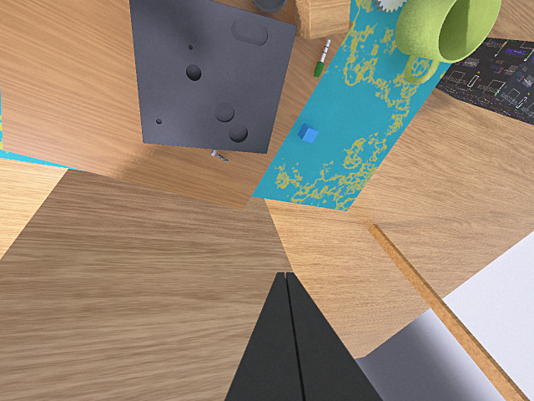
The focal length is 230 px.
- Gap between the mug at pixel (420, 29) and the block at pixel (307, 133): 16 cm
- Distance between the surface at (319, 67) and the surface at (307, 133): 10 cm
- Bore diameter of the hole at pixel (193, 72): 2 cm
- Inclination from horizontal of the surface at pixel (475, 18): 90 degrees
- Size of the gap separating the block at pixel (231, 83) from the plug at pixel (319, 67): 5 cm
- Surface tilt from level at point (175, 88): 0 degrees
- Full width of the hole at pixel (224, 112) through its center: 3 cm
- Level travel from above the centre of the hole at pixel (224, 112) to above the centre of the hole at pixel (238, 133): 4 cm
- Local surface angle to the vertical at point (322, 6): 90 degrees
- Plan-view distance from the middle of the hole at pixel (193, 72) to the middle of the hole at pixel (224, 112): 6 cm
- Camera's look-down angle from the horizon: 48 degrees
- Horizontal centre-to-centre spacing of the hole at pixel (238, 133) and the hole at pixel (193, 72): 10 cm
